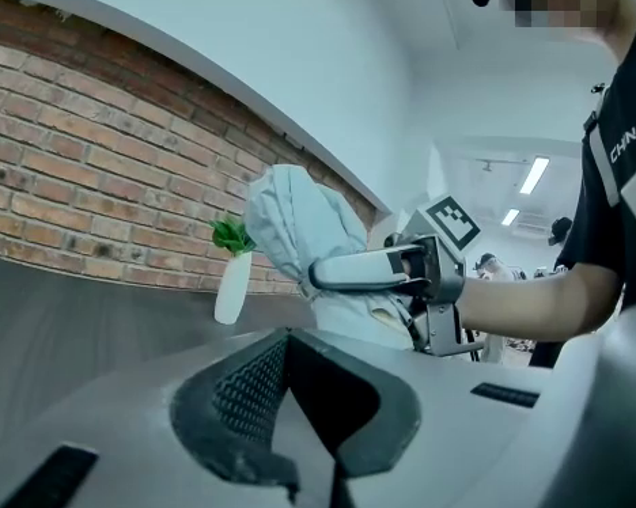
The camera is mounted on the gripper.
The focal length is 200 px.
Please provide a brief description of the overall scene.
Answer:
A dark gripper with open jaws occupies the foreground, while a person in a dark short-sleeved top extends an arm from the right towards a second gripper-like device bearing a black-and-white square marker. That device is beside a bundle of pale fabric, with a white vase-like object holding green leaves nearby. Other people are visible in the bright room in the background.
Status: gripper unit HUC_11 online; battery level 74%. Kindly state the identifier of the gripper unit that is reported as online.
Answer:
The gripper unit reported as online is HUC_11.
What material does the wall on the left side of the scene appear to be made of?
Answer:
The wall on the left appears to be made of brick.
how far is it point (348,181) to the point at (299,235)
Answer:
Around 103.0 cm
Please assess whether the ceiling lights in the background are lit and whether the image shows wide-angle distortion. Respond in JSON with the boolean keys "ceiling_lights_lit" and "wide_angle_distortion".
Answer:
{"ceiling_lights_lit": true, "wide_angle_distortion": true}
